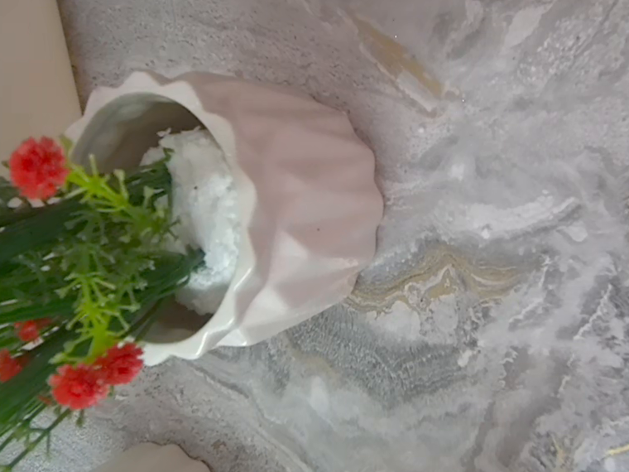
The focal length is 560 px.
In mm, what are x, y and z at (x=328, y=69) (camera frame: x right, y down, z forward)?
(8, -65, 235)

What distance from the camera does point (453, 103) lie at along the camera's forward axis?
207mm

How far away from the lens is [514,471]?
21.1cm

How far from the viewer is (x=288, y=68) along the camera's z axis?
0.245 meters

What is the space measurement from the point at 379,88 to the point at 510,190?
66 millimetres

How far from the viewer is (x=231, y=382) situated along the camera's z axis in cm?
28.1

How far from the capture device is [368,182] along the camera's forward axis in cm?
21.7

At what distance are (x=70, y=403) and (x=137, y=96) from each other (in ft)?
0.315

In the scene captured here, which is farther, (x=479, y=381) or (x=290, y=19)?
(x=290, y=19)

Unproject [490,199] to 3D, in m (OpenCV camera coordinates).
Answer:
(0.068, -0.013, 0.204)

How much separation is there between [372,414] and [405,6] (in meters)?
0.158

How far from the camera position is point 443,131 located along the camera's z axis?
0.692ft

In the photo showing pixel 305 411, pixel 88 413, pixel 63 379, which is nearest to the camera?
pixel 63 379

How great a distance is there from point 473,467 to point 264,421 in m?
0.102

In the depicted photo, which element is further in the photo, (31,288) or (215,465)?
(215,465)

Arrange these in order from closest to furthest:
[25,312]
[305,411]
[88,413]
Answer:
[25,312] → [305,411] → [88,413]

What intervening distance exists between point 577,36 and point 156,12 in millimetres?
194

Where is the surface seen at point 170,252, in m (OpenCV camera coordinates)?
(-0.043, 0.005, 0.184)

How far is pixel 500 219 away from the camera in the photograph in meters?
0.203

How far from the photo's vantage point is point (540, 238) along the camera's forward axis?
19.5 centimetres

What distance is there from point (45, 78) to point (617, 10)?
254 mm

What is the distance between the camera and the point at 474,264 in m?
0.210

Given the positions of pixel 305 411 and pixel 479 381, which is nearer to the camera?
pixel 479 381
